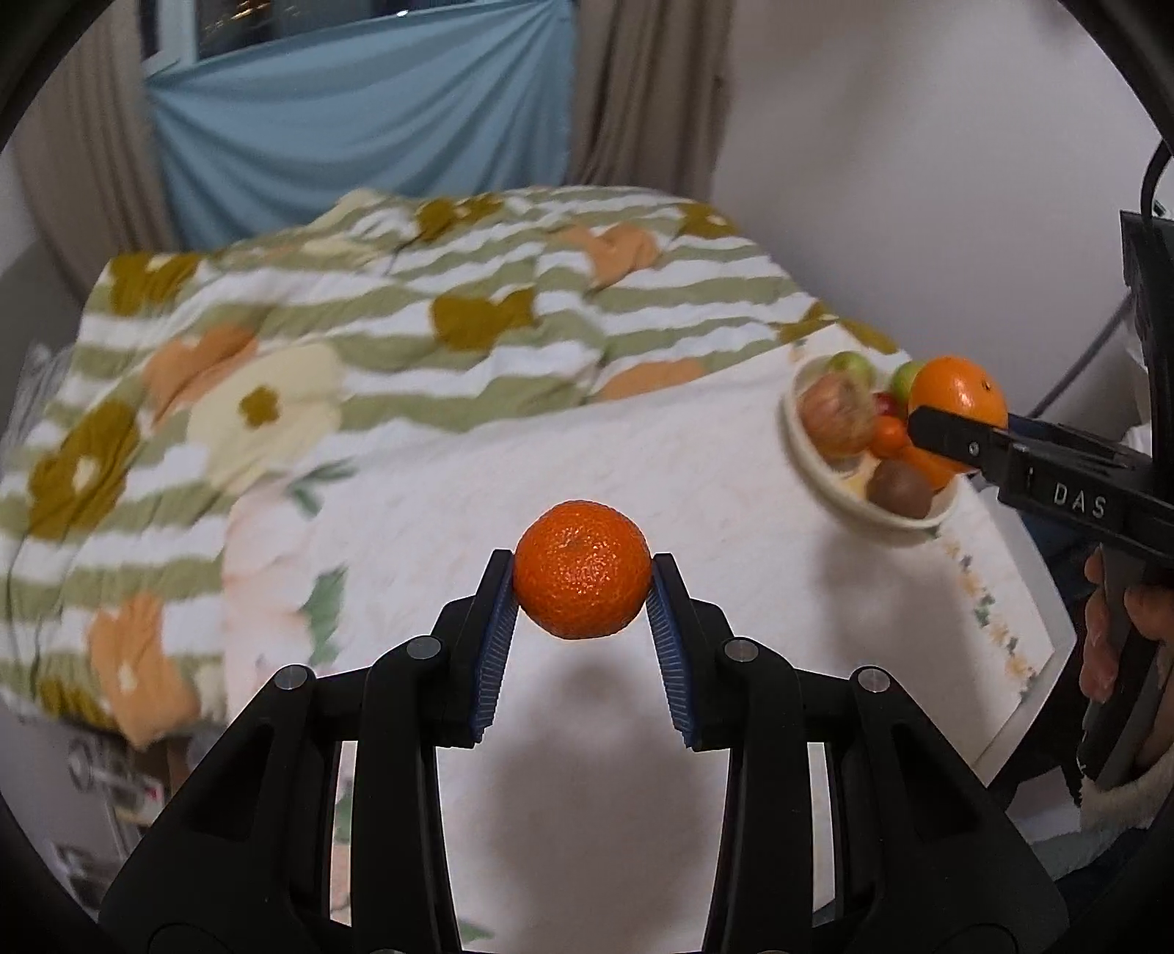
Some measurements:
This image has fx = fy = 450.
How wide does the hand have to open to take the small orange at (x=580, y=561)? Answer: 1.3 inches.
Say the depth of the small orange at (x=580, y=561). Answer: 4.0 inches.
